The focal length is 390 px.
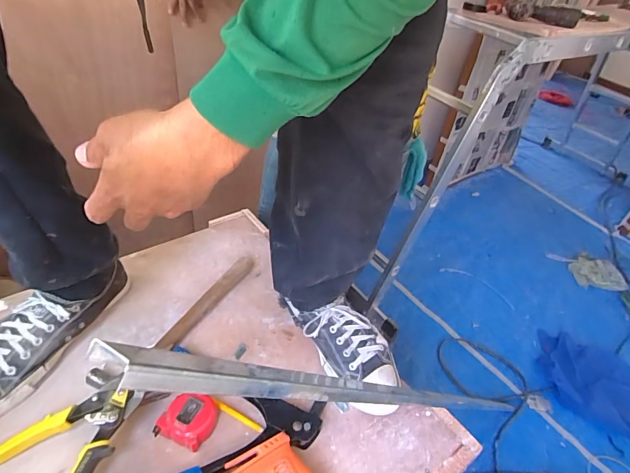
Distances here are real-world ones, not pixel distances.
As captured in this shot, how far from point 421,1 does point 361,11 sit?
0.04m

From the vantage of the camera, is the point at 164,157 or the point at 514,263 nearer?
the point at 164,157

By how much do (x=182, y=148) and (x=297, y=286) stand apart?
0.31m

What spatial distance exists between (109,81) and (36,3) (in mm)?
216

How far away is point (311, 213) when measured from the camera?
477mm

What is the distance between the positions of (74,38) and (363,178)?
98.4cm

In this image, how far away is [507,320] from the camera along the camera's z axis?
4.779 feet

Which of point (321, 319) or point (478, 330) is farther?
point (478, 330)

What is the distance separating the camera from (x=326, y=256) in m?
0.52

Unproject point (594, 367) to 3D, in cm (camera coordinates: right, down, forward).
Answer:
(91.1, 42.7, 122.4)

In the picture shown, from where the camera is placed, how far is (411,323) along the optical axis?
1.42 m

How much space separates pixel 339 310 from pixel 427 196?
0.69m

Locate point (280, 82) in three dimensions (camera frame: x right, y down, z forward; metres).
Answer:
(-0.021, -0.097, 0.249)

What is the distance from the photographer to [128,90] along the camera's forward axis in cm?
112.5

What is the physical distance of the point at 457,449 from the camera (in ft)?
1.76

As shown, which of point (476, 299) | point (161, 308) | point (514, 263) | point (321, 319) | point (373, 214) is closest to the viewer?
point (373, 214)

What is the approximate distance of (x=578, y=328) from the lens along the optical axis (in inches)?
54.90

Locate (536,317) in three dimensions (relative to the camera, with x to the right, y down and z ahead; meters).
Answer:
(0.867, 0.317, 1.476)

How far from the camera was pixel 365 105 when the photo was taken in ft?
1.17

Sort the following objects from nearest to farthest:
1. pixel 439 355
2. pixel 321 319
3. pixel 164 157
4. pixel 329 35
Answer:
pixel 329 35 → pixel 164 157 → pixel 321 319 → pixel 439 355

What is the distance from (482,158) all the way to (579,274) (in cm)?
90.6

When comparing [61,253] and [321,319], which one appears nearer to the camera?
[61,253]

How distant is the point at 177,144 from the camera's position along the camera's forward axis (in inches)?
10.60
